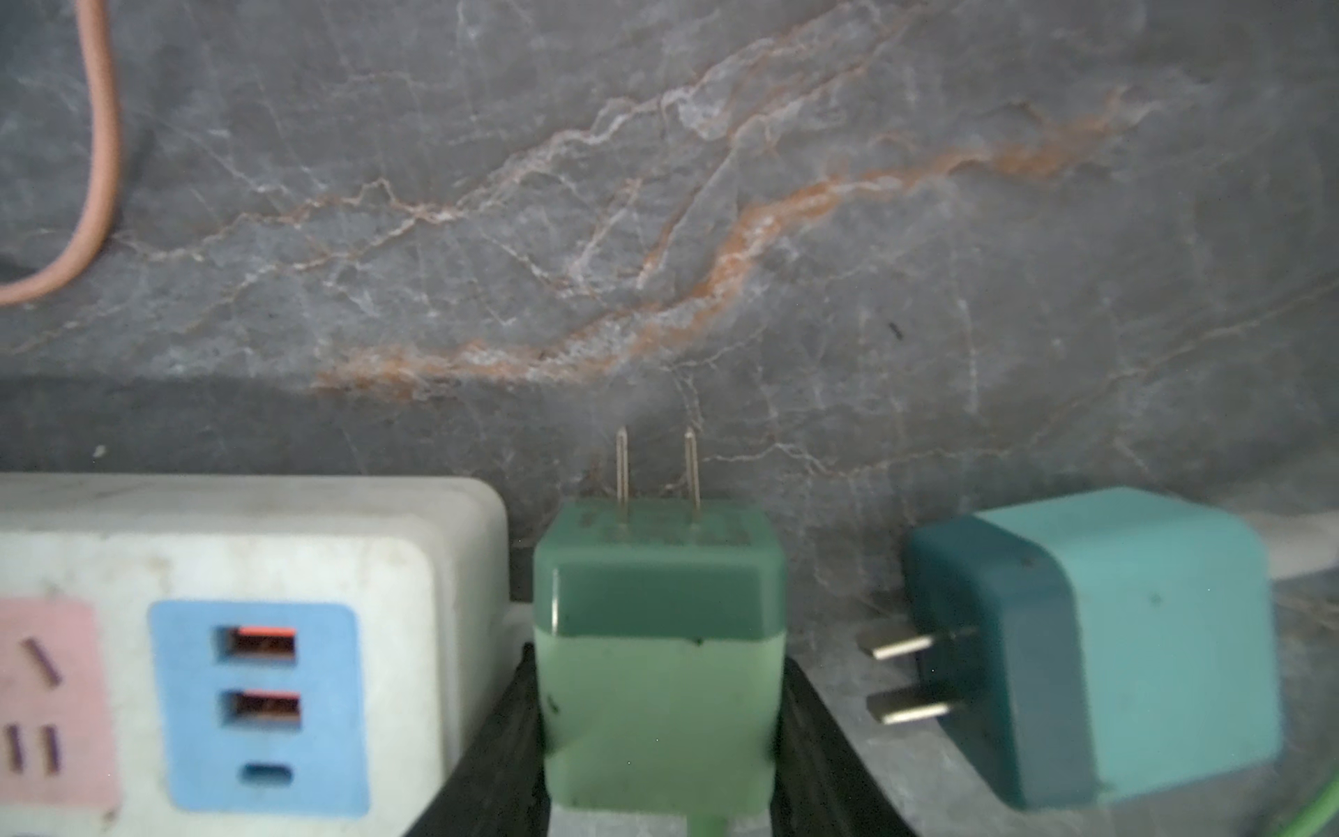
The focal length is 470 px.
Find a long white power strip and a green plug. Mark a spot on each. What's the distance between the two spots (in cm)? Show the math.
Long white power strip: pixel (258, 637), depth ≈ 7.5 cm
Green plug: pixel (657, 577), depth ≈ 7.1 cm
Offset across the image ≈ 6.5 cm
Depth offset = 7.5 - 7.1 = 0.4 cm
Distance = √(offset across the image² + depth offset²) = √(6.5² + 0.4²) = 6.5 cm
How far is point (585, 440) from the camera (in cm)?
9.9
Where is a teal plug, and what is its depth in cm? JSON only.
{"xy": [1090, 643], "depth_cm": 7.6}
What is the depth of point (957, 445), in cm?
9.7
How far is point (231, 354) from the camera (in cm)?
9.9
